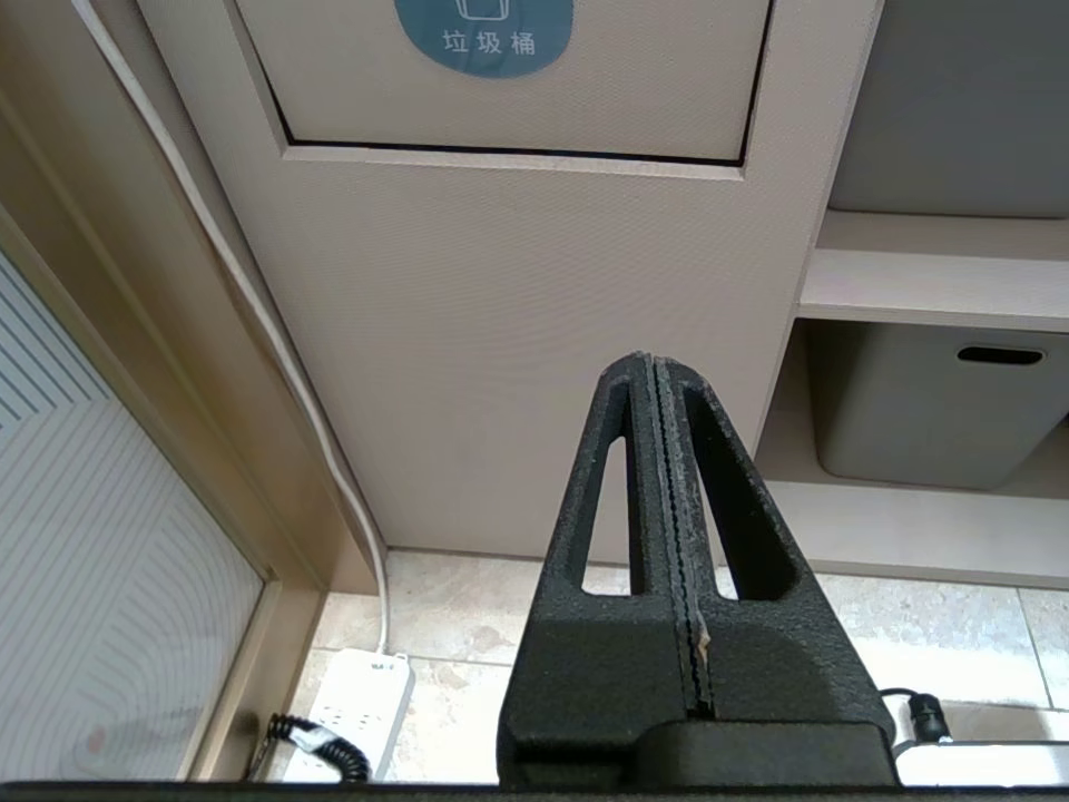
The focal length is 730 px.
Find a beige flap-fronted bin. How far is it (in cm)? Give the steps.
Pixel: (639, 93)
Edge pixels: (268, 80), (754, 80)
Size in the image = 754 - 268 = 486 px
Physical size ≈ 30.3 cm
Depth = focal length * physical size / size in the image = 730 * 30.3 / 486 = 45.5 cm
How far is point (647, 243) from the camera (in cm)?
52.0
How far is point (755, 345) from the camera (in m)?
0.591
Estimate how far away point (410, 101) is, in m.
0.462
